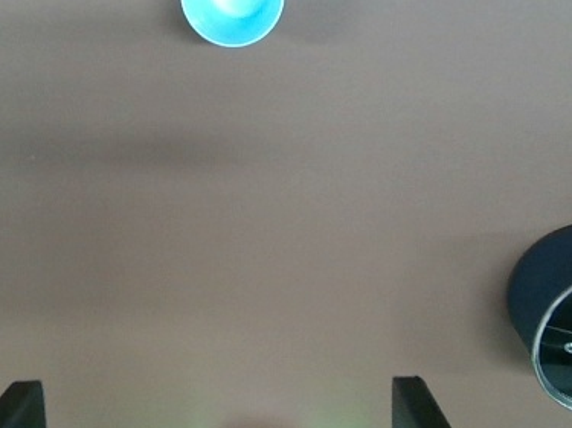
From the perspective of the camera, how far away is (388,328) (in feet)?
2.122

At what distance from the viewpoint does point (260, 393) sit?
0.685 meters

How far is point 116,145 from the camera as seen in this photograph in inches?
21.76

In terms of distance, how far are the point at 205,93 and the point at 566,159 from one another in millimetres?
345

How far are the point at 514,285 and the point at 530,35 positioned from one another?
0.814 feet

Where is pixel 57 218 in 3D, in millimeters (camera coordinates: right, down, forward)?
(-230, 4, 585)

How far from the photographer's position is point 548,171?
1.868ft

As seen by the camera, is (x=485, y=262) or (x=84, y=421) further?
(x=84, y=421)

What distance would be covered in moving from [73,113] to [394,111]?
11.72 inches

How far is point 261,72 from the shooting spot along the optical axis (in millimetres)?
525

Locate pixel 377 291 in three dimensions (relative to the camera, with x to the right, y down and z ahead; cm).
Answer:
(9.4, 8.0, 62.6)

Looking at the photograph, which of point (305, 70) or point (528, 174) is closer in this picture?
point (305, 70)

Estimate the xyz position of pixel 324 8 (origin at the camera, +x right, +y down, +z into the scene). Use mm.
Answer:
(33, -178, 501)

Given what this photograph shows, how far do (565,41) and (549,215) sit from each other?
170 millimetres

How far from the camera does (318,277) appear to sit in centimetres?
61.9

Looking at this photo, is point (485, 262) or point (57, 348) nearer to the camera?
point (485, 262)

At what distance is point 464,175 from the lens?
571 millimetres

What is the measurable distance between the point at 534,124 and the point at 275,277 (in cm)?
29.2

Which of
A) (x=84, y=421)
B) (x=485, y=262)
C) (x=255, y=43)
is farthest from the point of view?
(x=84, y=421)

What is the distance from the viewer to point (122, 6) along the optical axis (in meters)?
0.497

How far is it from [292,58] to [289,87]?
26 millimetres

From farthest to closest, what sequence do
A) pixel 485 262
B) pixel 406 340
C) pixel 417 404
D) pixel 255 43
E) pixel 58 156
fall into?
pixel 406 340, pixel 485 262, pixel 58 156, pixel 255 43, pixel 417 404

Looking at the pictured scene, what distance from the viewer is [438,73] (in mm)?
527
